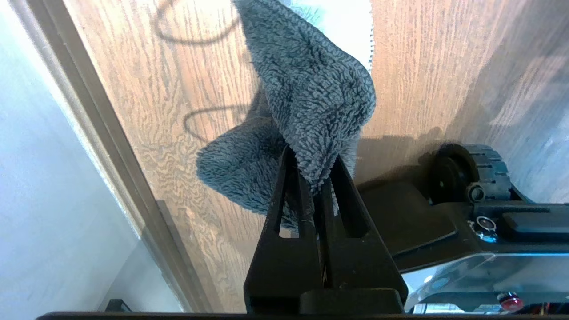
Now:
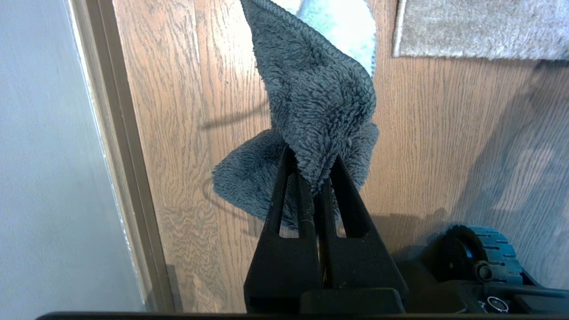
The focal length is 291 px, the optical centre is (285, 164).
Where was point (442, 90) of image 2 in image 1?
out of view
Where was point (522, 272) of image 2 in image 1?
[511, 188]
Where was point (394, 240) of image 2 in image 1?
[386, 161]
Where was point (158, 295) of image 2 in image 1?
[152, 229]
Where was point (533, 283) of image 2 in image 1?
[520, 198]
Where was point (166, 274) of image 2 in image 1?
[158, 209]
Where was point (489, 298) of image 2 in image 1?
[478, 218]
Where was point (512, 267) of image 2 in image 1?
[502, 184]
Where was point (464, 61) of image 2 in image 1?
out of view
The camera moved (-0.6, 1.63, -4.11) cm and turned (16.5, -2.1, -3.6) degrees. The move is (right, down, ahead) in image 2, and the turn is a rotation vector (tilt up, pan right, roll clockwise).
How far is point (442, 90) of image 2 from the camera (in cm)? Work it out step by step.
In image 1: out of view, so can't triangulate
Depth by eye ≈ 44.8 cm
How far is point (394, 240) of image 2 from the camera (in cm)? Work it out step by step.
In image 1: (386, 161)
Lens distortion: small
Without the rotation = (386, 161) rotated by (-16.5, 2.1, 3.6) degrees = (400, 255)
Shift in y = 255 − 240 = 15 px
Pixels from centre = 255 − 164 = 91 px
Depth = (focal length × move down − pixels from centre × move ahead) / shift = (291 × 1.63 − 91 × (-4.11)) / 15 = (474.33 − (-374.01)) / 15 = 848.34 / 15 = 56.6 cm
